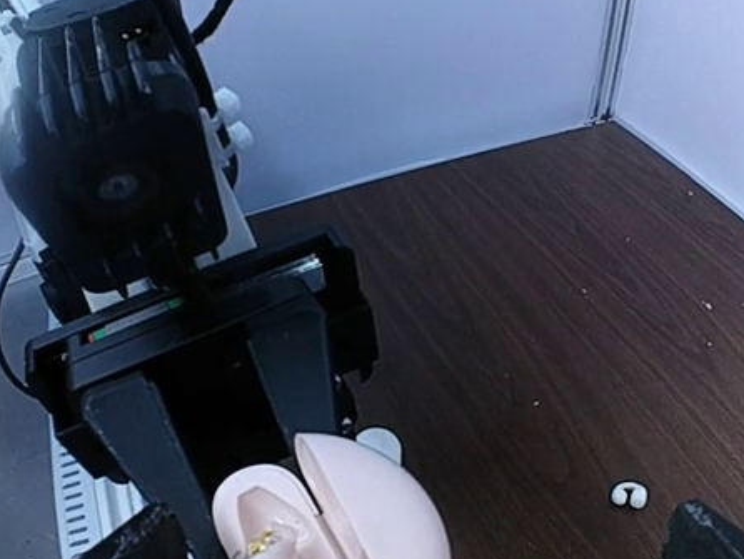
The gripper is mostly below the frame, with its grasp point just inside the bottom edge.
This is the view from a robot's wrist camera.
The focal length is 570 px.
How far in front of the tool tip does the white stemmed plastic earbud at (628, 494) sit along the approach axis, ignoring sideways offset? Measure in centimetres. 22.5
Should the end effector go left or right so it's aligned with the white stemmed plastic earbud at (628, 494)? right
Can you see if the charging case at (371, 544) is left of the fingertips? Yes
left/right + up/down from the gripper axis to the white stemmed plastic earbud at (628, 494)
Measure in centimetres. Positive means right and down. 16.4, 25.5
